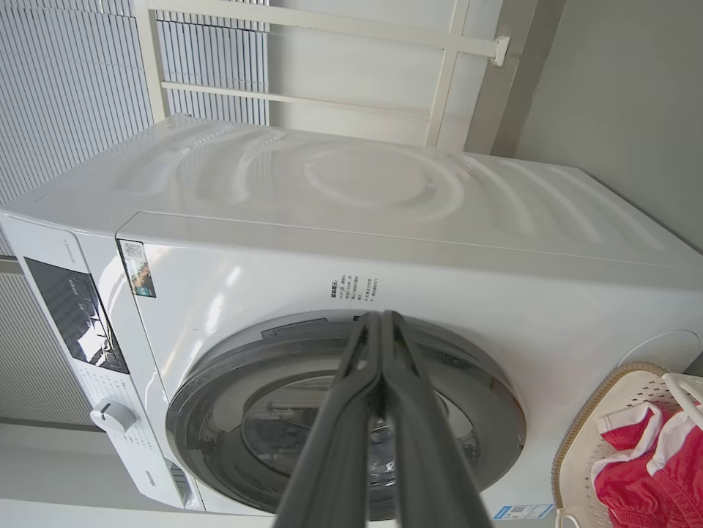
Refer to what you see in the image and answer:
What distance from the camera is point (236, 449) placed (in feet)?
1.85

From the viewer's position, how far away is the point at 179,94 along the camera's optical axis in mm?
1185

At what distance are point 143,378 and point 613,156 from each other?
861 millimetres

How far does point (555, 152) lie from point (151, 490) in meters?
1.10

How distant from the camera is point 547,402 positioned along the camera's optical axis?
0.49 meters

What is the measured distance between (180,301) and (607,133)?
0.79 metres

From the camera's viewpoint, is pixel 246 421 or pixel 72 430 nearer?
pixel 246 421

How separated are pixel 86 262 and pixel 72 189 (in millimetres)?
103

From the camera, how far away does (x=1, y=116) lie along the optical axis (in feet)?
4.05

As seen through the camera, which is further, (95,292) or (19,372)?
(19,372)

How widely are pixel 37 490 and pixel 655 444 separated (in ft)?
8.97

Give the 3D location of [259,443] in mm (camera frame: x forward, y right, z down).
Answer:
(577, -145, 286)

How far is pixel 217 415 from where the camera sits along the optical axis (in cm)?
49.1

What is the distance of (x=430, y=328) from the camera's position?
1.323 feet

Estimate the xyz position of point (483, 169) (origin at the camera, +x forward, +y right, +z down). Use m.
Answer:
(0.634, 0.239, -0.170)

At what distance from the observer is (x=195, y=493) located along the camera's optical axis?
674 millimetres

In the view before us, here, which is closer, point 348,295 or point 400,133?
point 348,295

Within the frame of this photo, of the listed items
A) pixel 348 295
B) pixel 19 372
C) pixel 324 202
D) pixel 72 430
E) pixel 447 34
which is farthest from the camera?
pixel 72 430

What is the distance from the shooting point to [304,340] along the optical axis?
1.247ft

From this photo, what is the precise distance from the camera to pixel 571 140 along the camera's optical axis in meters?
0.76

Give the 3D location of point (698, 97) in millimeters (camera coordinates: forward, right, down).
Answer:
(467, 498, -239)

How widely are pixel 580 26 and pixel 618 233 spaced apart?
0.58 m

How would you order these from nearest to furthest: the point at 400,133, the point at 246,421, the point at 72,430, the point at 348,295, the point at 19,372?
the point at 348,295, the point at 246,421, the point at 400,133, the point at 19,372, the point at 72,430
